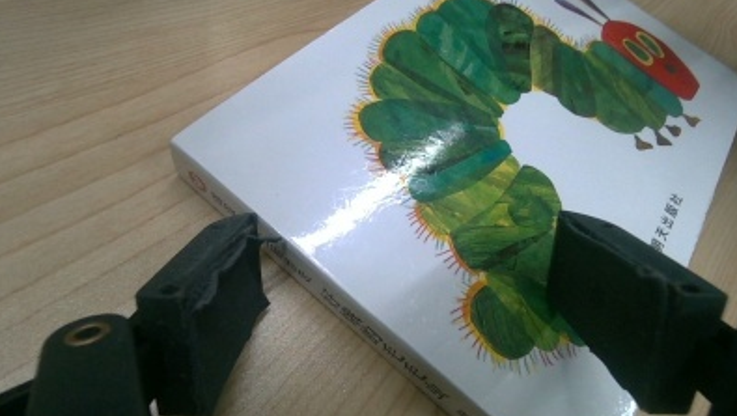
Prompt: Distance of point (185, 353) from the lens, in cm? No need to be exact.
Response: Point (185, 353) sits about 6 cm away.

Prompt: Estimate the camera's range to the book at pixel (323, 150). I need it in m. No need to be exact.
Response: Its depth is about 0.10 m.

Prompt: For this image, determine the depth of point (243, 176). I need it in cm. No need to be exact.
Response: Somewhere near 9 cm.

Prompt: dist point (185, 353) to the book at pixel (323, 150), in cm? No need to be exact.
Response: It's about 6 cm.

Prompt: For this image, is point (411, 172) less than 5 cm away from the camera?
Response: Nope

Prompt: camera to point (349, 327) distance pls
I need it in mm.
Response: I'd estimate 107 mm.

